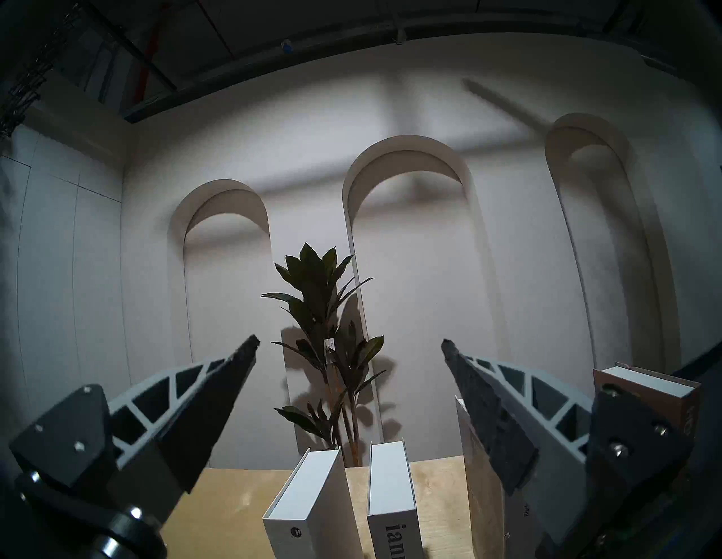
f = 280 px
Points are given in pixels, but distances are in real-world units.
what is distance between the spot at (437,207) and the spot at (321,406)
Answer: ~1.40 m
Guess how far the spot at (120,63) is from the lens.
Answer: ~2.54 m
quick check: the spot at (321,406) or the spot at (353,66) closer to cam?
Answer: the spot at (321,406)
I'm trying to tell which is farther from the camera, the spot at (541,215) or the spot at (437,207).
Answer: the spot at (437,207)
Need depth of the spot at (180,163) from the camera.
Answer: ~1.88 m
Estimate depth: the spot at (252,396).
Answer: ~1.79 m
